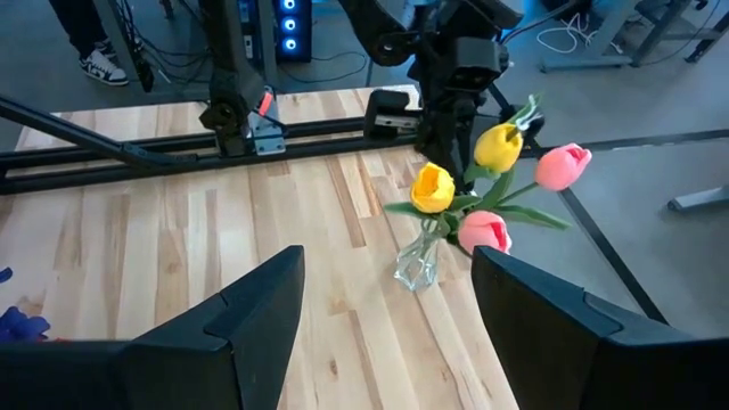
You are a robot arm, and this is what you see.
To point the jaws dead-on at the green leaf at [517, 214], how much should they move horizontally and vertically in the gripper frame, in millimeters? You'd move 135 mm right and 78 mm down.
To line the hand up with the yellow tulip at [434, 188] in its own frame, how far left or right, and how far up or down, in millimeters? Move 44 mm right and 34 mm down.
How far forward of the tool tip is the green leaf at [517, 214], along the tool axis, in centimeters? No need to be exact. Approximately 23 cm.
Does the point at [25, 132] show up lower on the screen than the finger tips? No.
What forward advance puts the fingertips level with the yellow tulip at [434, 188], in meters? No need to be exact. The yellow tulip at [434, 188]: 0.17 m.
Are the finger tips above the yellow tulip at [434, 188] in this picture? No.
